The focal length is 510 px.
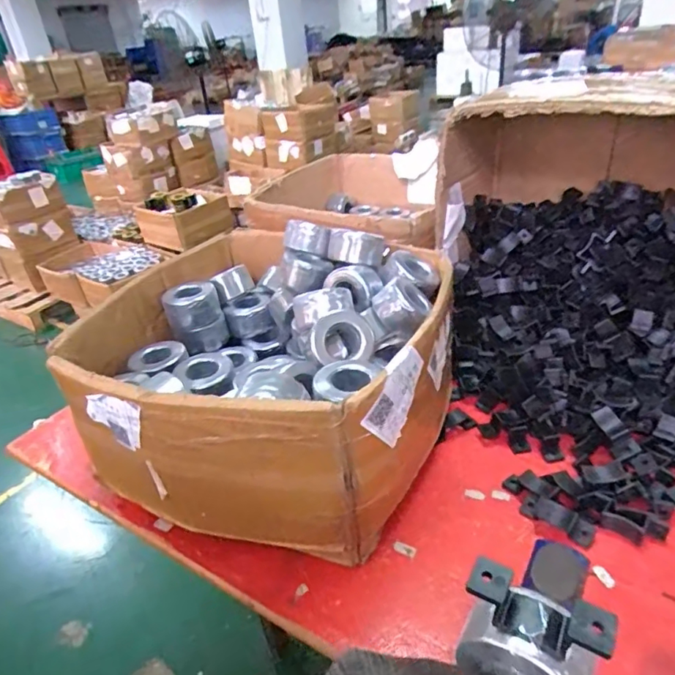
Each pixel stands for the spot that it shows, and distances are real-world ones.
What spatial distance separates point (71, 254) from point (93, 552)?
1.520m

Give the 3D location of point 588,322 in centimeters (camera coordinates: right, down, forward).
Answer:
(29.1, -1.7, 59.0)

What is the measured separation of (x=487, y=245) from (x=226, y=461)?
0.495 m

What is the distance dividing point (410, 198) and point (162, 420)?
2.513ft

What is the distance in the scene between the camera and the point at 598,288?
0.630 metres

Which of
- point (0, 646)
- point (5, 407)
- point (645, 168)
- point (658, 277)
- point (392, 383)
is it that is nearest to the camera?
point (392, 383)

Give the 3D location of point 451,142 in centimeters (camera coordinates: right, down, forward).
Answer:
(14.5, -24.9, 65.1)

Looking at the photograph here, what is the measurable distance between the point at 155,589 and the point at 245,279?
1.049 meters

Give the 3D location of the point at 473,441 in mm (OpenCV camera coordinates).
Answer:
(153, 117, 574)

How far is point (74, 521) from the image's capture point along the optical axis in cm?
152.4

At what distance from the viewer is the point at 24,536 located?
1.490 metres

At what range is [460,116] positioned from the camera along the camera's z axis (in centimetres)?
61.8

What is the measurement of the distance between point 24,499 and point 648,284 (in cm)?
172.9

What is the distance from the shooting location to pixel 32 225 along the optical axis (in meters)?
2.402

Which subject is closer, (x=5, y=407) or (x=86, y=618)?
(x=86, y=618)

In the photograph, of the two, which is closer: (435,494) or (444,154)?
(435,494)

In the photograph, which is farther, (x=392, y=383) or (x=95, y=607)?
(x=95, y=607)

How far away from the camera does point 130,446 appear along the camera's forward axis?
1.469ft

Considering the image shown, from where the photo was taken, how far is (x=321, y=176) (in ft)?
3.357

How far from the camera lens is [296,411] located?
0.372 metres

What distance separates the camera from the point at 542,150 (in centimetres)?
72.3

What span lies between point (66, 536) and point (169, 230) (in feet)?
4.528

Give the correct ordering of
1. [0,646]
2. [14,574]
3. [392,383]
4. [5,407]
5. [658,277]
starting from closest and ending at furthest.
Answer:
[392,383] → [658,277] → [0,646] → [14,574] → [5,407]
